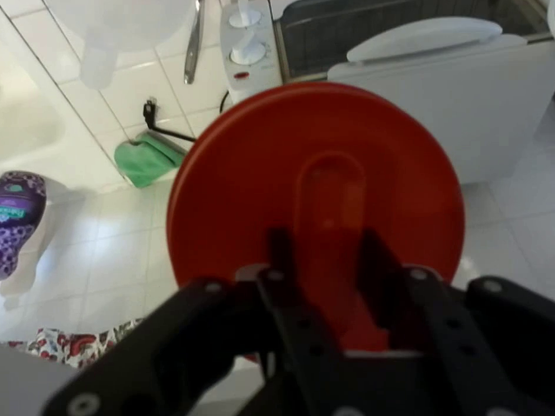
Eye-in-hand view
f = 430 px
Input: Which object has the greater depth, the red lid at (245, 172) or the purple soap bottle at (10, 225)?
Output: The purple soap bottle.
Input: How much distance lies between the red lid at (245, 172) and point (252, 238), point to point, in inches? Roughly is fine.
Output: About 1 in.
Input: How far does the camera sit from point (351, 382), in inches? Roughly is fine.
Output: About 3 in.
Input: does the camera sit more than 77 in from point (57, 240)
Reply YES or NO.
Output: NO.
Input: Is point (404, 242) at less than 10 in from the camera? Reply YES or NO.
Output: YES.
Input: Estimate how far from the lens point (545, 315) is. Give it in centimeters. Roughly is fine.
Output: About 11 cm.
